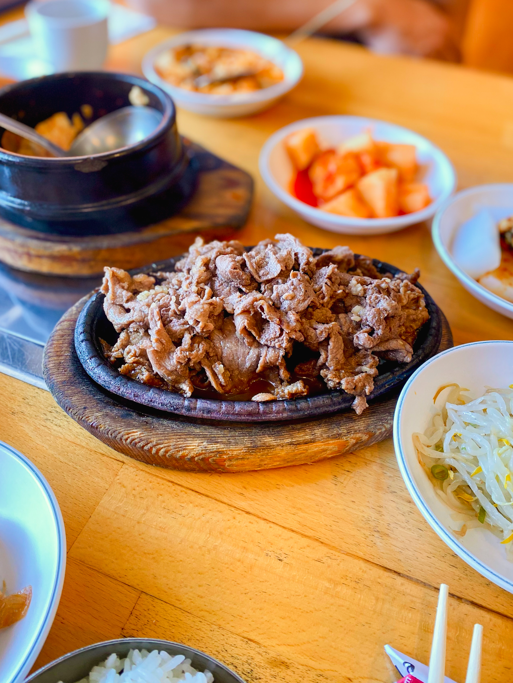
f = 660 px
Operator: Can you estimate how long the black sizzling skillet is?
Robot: 0.230 m.
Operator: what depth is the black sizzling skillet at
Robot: 0.419 m.
